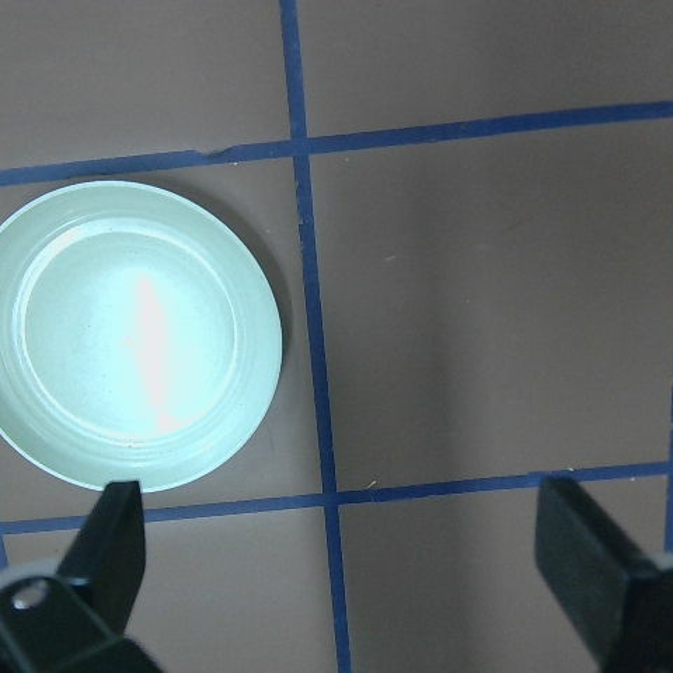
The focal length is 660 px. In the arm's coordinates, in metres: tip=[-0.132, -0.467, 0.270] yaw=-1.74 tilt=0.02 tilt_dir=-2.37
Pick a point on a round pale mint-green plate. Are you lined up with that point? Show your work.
Round pale mint-green plate: at (119, 323)
Where the gripper would land: (311, 303)
Gap right in the image ≈ -0.122 m
Gap up in the image ≈ -0.009 m
Image right, in the arm's axes = (cos(yaw), sin(yaw)) = (cos(-1.74), sin(-1.74)) = (-0.168, -0.986)
Image up, in the arm's axes = (-sin(yaw), cos(yaw)) = (0.986, -0.168)
Move = gap right × image right + gap up × image up = -0.122 × (-0.168, -0.986) + (-0.009) × (0.986, -0.168) = (0.012, 0.122) m
New position = tip + move = (-0.132, -0.467) + (0.012, 0.122) = (-0.120, -0.345) m
Distance to move = √(0.012² + 0.122²) = 0.123 m
Lined up (within 0.02 m)? 0.123 ≥ 0.02, so no
